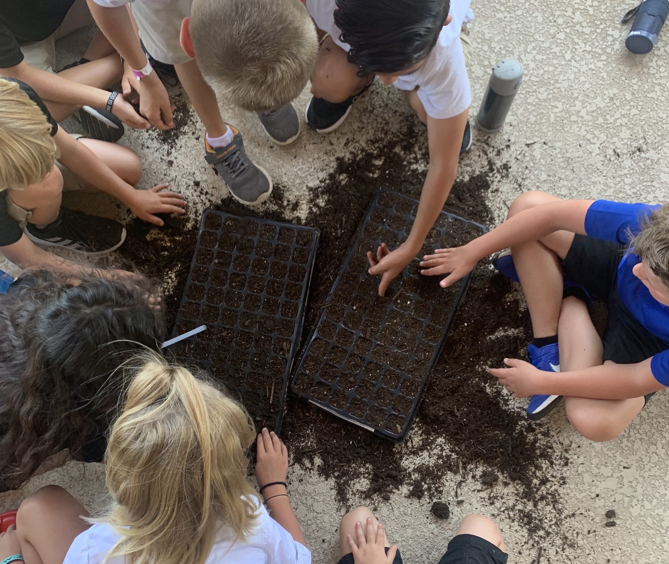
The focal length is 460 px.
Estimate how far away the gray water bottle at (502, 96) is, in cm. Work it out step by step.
Edge pixels: (513, 59), (485, 132)
True size ≈ 17.5 cm
Size in the image = √((513 − 485)² + (132 − 59)²) = 78 px
Depth = focal length × true size / size in the image = 460 × 17.5 / 78 = 103.2 cm
